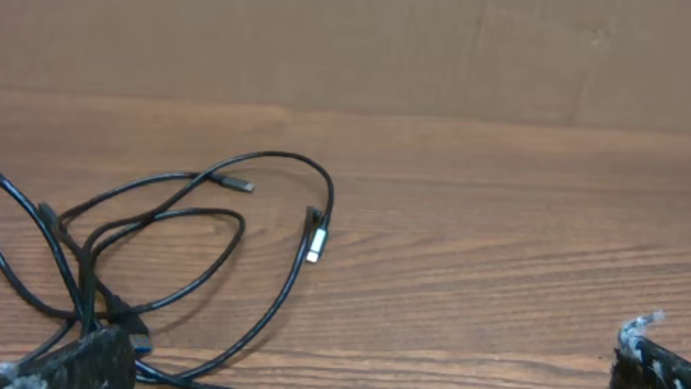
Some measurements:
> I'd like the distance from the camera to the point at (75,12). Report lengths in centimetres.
Around 56.5 centimetres.
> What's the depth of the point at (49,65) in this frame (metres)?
Around 0.598 metres.
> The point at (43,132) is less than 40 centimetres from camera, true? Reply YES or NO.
NO.
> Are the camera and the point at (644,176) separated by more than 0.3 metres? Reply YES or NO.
YES.
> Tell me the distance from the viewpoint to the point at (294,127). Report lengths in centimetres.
Around 56.3 centimetres.
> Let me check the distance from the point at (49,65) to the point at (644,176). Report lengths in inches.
Around 27.3 inches.
